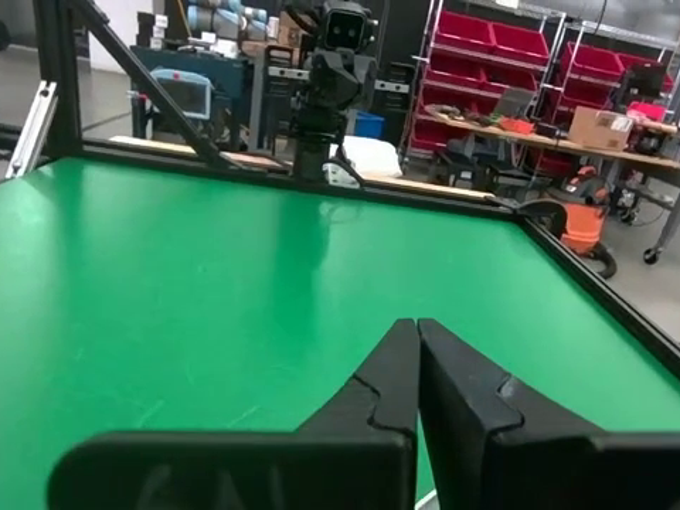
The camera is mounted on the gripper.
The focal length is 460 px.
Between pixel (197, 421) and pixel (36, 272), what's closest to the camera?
pixel (197, 421)
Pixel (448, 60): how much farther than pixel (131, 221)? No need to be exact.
317 centimetres
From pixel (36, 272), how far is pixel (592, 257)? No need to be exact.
310 centimetres
